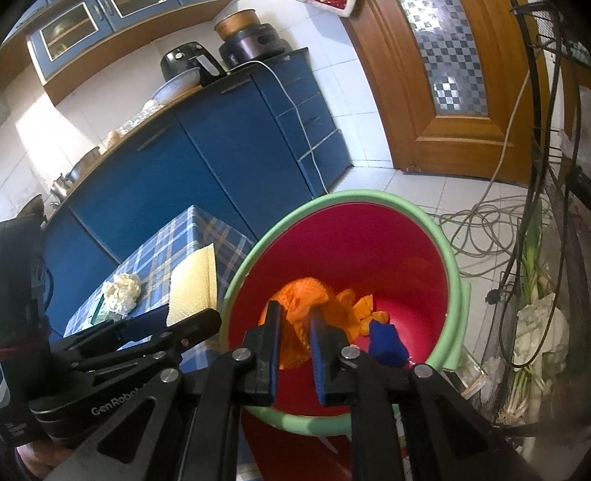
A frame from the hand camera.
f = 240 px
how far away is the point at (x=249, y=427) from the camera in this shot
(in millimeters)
141
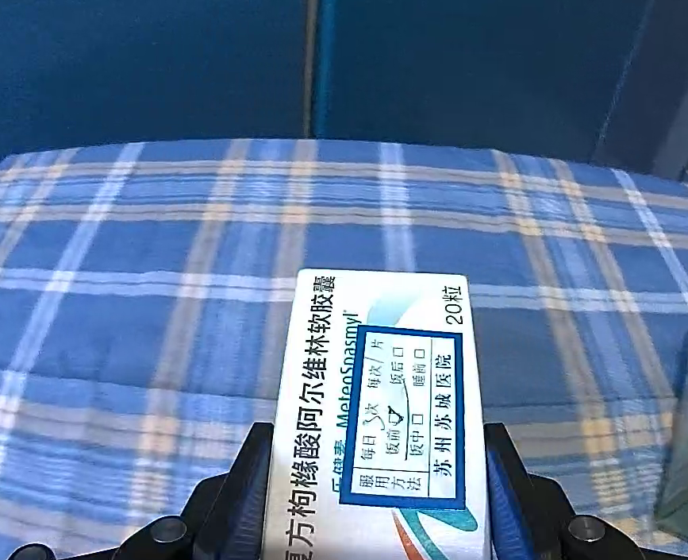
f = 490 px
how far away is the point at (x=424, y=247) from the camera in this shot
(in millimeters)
213
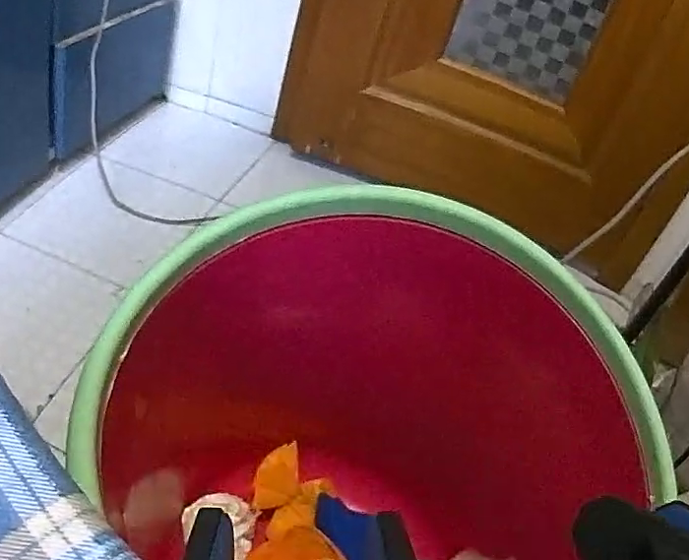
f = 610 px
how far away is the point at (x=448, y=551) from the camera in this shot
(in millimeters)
383
